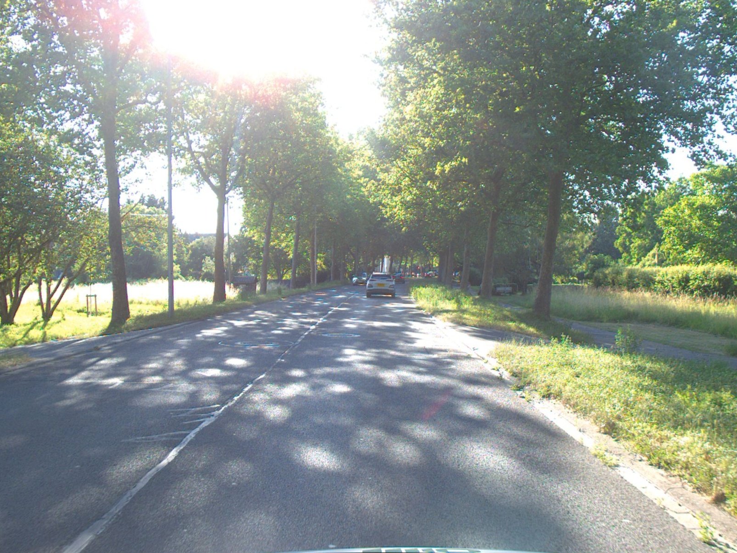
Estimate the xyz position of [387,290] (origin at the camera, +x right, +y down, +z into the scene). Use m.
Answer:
(1.14, 0.78, 45.58)

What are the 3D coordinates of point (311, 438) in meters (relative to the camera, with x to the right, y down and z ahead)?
(-0.55, 1.47, 7.13)

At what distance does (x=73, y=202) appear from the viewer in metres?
31.5

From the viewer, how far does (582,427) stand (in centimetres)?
757

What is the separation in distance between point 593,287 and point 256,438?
56.3 metres

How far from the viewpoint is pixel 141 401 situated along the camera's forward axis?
8947 millimetres

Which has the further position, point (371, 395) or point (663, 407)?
point (371, 395)

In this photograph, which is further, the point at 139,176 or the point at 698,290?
the point at 698,290

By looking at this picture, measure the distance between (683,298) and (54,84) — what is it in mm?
35105

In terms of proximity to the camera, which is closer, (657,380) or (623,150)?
(657,380)

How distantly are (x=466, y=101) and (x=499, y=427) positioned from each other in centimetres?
1491

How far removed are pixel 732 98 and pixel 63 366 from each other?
2287cm

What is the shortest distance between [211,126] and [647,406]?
27.6 meters

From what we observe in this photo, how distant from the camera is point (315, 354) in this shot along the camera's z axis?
14203mm

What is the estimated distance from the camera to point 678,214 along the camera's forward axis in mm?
52695

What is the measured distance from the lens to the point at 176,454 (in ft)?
20.8

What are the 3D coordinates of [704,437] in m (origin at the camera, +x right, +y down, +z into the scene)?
(2.81, 1.28, 6.18)

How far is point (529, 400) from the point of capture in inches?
363

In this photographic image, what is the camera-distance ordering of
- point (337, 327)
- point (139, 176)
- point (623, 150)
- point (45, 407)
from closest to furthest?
point (45, 407) → point (337, 327) → point (623, 150) → point (139, 176)

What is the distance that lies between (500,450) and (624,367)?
173 inches

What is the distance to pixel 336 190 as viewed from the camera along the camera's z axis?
197ft

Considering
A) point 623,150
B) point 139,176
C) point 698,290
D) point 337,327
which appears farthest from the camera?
point 698,290

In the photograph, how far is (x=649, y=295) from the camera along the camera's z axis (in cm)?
4657
